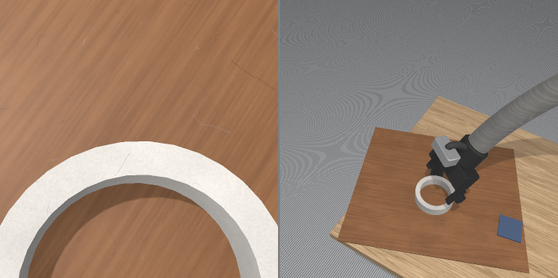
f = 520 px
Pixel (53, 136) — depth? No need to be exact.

Approximately 8 inches.

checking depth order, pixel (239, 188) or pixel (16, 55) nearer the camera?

Closer: pixel (239, 188)

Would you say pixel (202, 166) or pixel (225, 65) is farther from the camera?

That would be pixel (225, 65).

